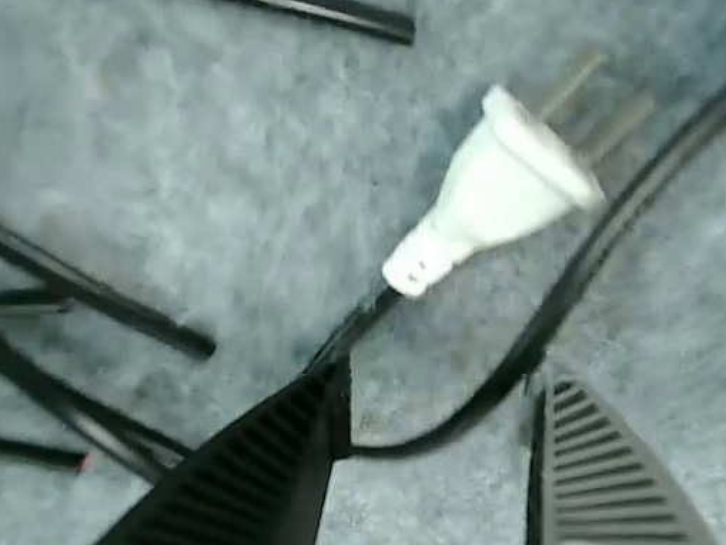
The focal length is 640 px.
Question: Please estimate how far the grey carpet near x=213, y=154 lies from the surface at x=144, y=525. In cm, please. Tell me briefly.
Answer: The estimated distance from the surface at x=144, y=525 to the grey carpet near x=213, y=154 is 5.9 centimeters.

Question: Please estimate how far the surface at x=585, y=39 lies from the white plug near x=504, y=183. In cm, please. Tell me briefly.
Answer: The estimated distance from the white plug near x=504, y=183 to the surface at x=585, y=39 is 2.6 centimeters.

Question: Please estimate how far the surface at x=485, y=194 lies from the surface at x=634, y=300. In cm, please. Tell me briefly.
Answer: The estimated distance from the surface at x=634, y=300 to the surface at x=485, y=194 is 4.9 centimeters.

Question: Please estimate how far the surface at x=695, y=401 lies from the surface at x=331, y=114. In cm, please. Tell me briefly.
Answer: The estimated distance from the surface at x=331, y=114 to the surface at x=695, y=401 is 10.9 centimeters.

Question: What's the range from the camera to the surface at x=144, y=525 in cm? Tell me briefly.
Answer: Measured from the camera, the surface at x=144, y=525 is 8.4 centimeters away.

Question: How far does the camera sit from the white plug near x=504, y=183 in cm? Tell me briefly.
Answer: The camera sees the white plug near x=504, y=183 at a depth of 10.2 centimeters.

